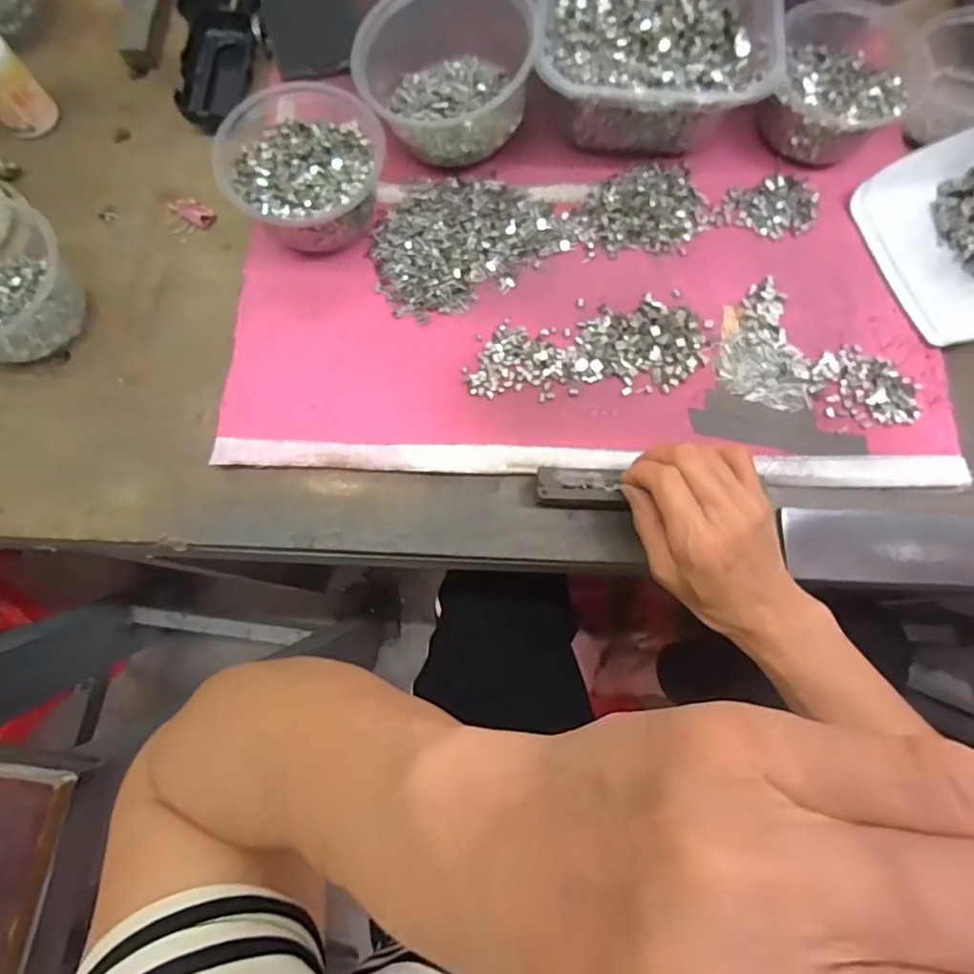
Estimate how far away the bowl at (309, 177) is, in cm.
41.7
